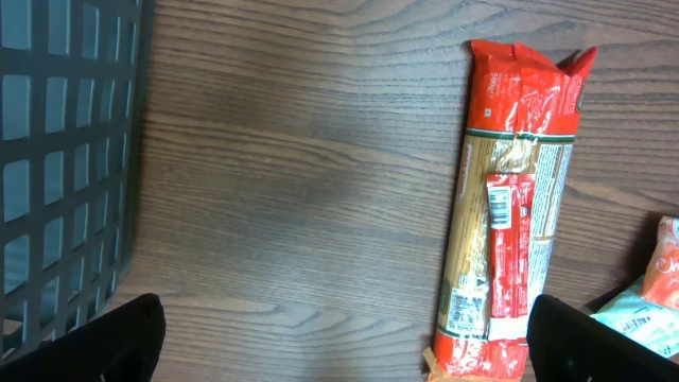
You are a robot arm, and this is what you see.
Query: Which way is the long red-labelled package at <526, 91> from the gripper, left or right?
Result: right
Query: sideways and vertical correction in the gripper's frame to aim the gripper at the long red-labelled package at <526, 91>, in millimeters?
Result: right: 134 mm and up: 29 mm
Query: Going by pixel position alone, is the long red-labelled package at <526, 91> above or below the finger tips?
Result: above
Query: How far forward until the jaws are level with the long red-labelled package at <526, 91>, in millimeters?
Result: around 182 mm
